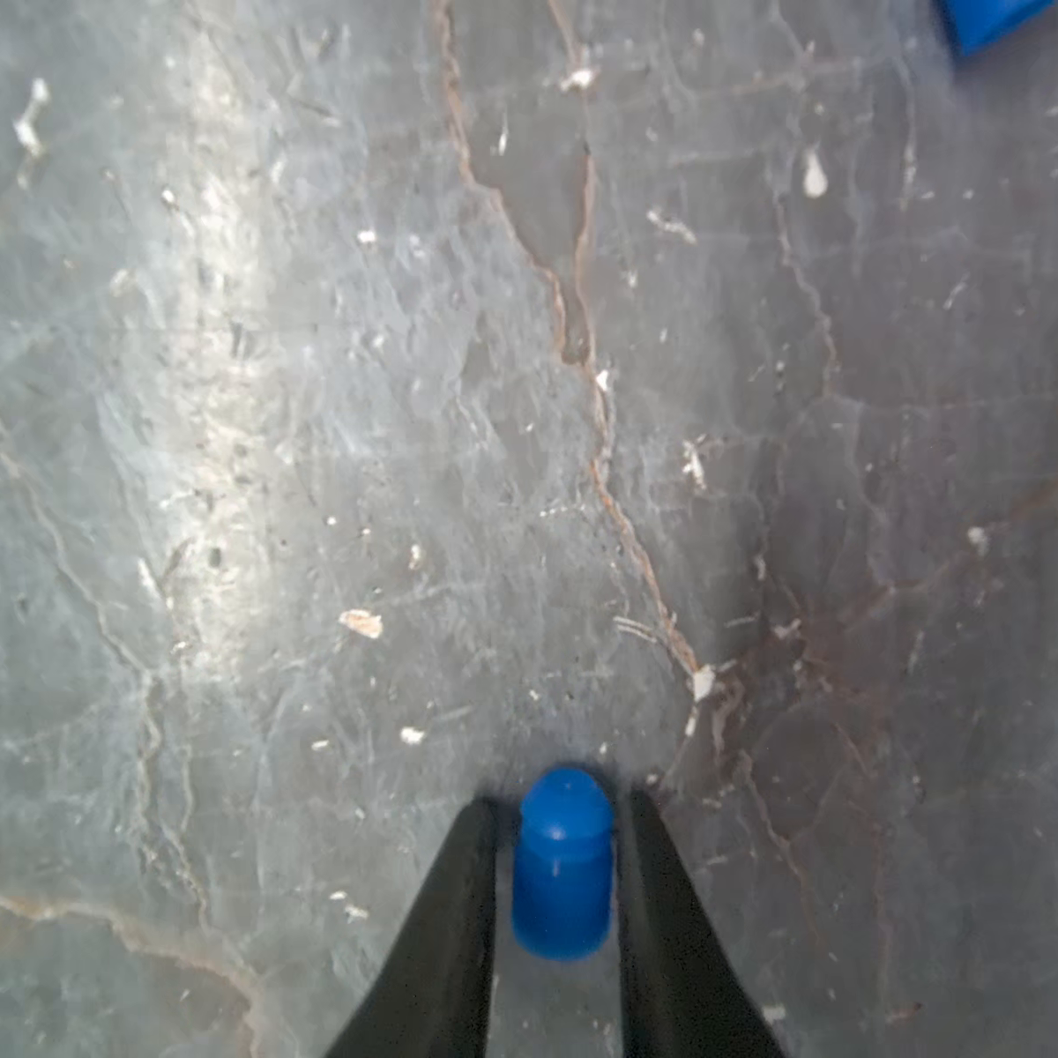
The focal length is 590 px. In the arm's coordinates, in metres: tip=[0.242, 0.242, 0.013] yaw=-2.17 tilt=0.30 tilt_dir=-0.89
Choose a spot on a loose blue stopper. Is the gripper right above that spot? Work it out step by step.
Loose blue stopper: at (562, 871)
Where the gripper would land: (551, 850)
Offset right in the image ≈ 0.001 m
Offset up in the image ≈ 0.002 m
Image right, in the arm's axes = (cos(yaw), sin(yaw)) = (cos(-2.17), sin(-2.17)) = (-0.564, -0.826)
Image up, in the arm's axes = (-sin(yaw), cos(yaw)) = (0.826, -0.564)
Move = offset right × image right + offset up × image up = 0.001 × (-0.564, -0.826) + 0.002 × (0.826, -0.564) = (0.001, -0.002) m
Goal = tip + move = (0.242, 0.242) + (0.001, -0.002) = (0.243, 0.240) m
Distance to move = √(0.001² + (-0.002)²) = 0.002 m
Lined up (within 0.02 m)? 0.002 < 0.02, so yes
